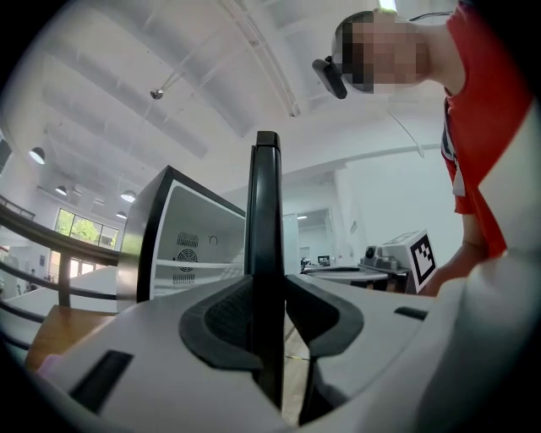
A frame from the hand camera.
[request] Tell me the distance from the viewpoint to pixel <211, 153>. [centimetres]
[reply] 309.7 cm
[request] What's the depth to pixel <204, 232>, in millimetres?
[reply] 507 mm
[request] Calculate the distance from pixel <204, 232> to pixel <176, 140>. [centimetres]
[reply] 356.0 cm
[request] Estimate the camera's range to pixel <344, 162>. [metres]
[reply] 1.461 m
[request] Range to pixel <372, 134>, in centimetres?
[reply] 129.2 cm
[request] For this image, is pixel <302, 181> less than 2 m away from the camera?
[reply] Nope
